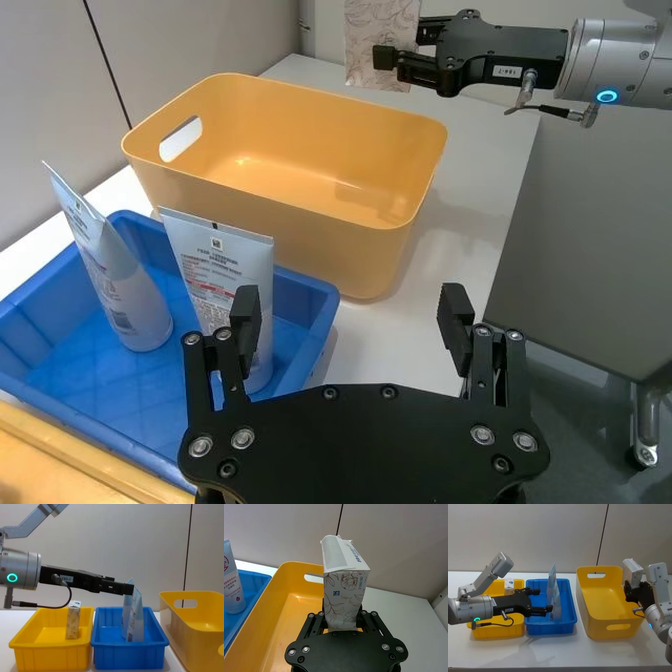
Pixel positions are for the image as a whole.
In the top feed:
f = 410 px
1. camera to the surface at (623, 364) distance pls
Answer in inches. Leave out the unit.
44.1
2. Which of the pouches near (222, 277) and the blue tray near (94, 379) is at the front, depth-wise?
pouches
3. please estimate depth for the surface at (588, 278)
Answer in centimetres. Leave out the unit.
97.0
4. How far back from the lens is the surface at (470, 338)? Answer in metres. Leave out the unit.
0.154
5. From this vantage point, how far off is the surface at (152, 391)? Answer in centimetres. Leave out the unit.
35.2
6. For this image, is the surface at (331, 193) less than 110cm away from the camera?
yes
